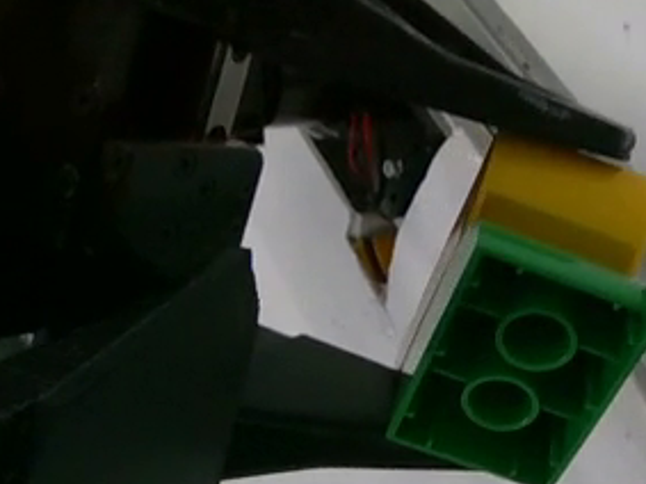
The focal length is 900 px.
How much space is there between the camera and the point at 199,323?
0.415 feet

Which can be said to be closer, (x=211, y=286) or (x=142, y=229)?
(x=211, y=286)

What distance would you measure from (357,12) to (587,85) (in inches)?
11.18

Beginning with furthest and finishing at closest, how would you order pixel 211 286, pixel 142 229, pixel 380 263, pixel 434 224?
pixel 380 263 → pixel 434 224 → pixel 142 229 → pixel 211 286

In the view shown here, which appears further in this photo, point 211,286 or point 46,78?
point 46,78

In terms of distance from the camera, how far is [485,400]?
0.503ft

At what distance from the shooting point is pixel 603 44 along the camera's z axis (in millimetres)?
382

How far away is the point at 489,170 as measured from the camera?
152 millimetres

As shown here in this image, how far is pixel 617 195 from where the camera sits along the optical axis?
15.3cm

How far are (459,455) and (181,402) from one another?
60 mm

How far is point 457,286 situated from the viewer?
135 millimetres

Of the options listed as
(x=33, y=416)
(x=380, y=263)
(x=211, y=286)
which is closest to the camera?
(x=33, y=416)

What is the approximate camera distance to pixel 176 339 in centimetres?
11.8

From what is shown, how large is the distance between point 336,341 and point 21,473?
0.565 m

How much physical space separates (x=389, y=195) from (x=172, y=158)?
37.0cm

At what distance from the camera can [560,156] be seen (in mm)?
156

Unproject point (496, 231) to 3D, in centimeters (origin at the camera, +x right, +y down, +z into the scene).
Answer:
(2.7, -0.2, 14.0)

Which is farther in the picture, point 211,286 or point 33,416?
point 211,286

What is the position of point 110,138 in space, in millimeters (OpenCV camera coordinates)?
(-38, -19, 170)

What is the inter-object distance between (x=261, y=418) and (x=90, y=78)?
0.065 metres

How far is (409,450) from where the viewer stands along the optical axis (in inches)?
6.57

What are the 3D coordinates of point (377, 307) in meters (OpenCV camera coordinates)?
(0.037, 0.041, 0.591)

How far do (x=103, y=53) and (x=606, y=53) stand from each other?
0.914 ft
